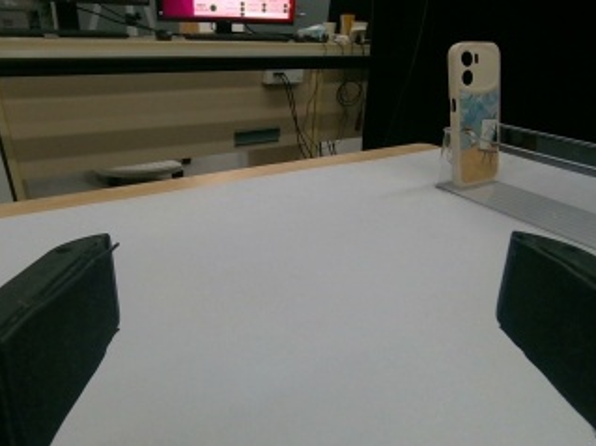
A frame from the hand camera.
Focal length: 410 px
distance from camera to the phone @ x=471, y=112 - 49.8 cm.
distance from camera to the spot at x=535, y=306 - 8.6 cm.
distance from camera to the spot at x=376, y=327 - 26.9 cm.
